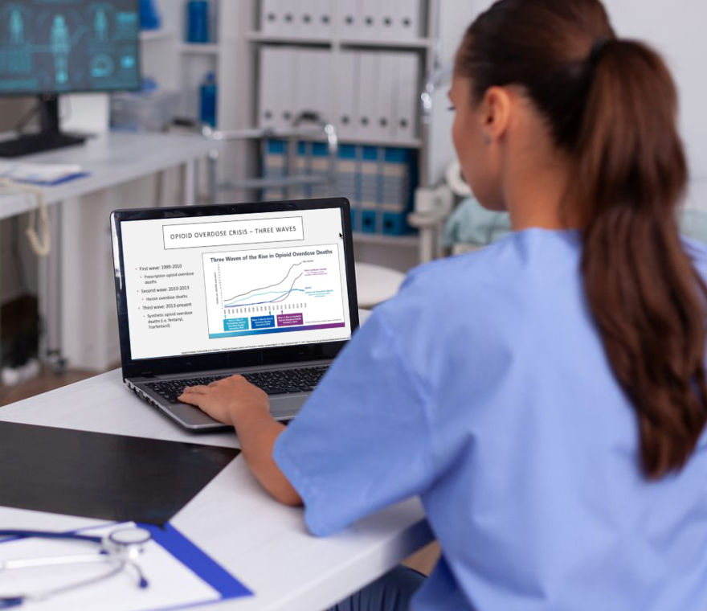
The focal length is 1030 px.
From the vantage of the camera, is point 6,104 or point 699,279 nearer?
point 699,279

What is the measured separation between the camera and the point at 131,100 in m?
3.80

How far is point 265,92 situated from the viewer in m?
4.21

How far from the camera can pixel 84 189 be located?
2727 millimetres

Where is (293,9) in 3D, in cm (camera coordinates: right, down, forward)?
(-24, -120, 418)

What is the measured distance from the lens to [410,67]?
399 centimetres

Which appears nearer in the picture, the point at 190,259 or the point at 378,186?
the point at 190,259

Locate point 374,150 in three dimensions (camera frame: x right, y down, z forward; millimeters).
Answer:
(86, -624, 4168)

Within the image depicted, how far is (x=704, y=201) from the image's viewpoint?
3.54m

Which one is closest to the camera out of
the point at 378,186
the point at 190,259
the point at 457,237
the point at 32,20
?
the point at 190,259

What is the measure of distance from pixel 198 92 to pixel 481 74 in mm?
3457

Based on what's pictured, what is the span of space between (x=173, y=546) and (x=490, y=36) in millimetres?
581

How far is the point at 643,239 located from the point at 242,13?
143 inches

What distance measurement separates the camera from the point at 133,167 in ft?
9.77

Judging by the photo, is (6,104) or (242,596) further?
(6,104)

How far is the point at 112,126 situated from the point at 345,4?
1044 mm

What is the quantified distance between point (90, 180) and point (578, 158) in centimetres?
205

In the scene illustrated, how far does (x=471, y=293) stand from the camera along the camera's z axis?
0.91 meters

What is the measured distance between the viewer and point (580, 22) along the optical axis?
3.14ft

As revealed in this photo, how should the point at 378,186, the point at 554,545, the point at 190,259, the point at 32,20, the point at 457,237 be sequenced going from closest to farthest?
the point at 554,545 → the point at 190,259 → the point at 32,20 → the point at 457,237 → the point at 378,186

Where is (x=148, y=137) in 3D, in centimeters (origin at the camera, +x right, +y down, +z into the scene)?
(-69, -56, 346)

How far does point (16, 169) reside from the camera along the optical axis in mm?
2742

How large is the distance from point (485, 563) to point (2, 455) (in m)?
0.60
